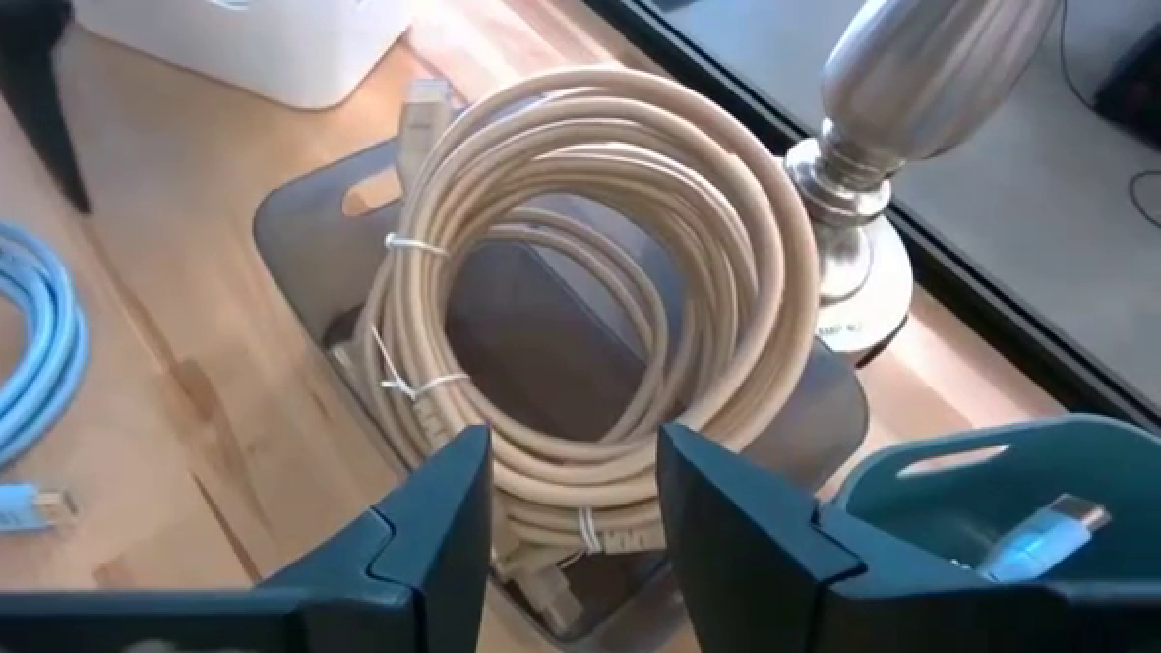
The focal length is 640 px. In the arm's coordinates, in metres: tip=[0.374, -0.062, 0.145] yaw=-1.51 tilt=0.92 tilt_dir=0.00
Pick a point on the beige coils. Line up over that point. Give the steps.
Beige coils: pixel (589, 256)
Going straight down, the gripper lands at: (528, 617)
Gap right in the image ≈ 0.025 m
Gap up in the image ≈ 0.147 m
Image right, in the arm's axes = (cos(yaw), sin(yaw)) = (cos(-1.51), sin(-1.51)) = (0.061, -0.998)
Image up, in the arm's axes = (-sin(yaw), cos(yaw)) = (0.998, 0.061)
Move = gap right · image right + gap up · image up = 0.025 · (0.061, -0.998) + 0.147 · (0.998, 0.061) = (0.148, -0.016) m
Target = tip + move = (0.374, -0.062) + (0.148, -0.016) = (0.522, -0.078) m
Distance to move = √(0.148² + (-0.016)²) = 0.149 m
Lined up before the move (within 0.02 m)? 0.149 ≥ 0.02, so no
